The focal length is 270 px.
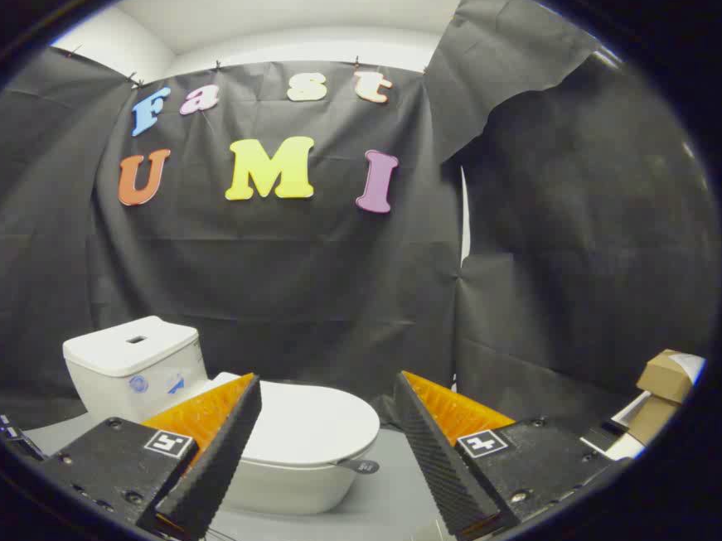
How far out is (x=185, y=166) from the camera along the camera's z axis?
0.991 m

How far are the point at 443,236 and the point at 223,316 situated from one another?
1.061 metres

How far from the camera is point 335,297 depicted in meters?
1.173

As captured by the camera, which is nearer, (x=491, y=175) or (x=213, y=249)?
(x=491, y=175)

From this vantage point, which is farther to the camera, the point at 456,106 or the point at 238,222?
the point at 238,222

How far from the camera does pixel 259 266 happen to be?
1107mm

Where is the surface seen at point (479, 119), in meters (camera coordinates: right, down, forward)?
(0.403, -0.554, 0.665)

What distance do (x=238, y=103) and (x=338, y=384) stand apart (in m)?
1.715

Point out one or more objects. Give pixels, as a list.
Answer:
- tan cardboard box (663, 384)
- small white toilet (290, 483)

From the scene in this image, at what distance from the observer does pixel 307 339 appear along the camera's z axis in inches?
46.23

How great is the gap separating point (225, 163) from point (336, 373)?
1.263 metres

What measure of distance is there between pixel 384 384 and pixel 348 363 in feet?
0.696

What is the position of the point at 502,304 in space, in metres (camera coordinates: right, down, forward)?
(0.470, 0.125, 0.785)

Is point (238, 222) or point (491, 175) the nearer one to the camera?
point (491, 175)

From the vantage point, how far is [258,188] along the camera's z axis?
1.062m

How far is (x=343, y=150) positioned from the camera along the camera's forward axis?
1.097 metres

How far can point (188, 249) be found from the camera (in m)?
1.051

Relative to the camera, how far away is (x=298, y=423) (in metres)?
0.469
